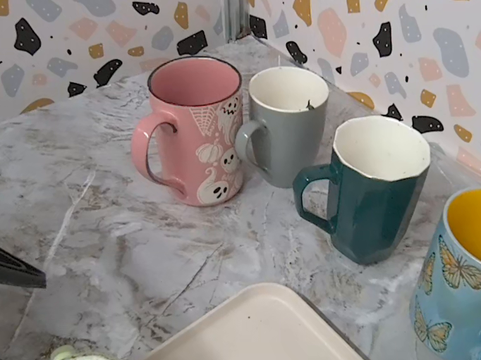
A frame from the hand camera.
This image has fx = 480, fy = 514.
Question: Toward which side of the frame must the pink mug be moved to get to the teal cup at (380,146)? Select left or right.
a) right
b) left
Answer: a) right

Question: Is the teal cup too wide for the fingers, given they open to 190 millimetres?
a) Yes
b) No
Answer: b) No

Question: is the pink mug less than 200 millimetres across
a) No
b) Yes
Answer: b) Yes

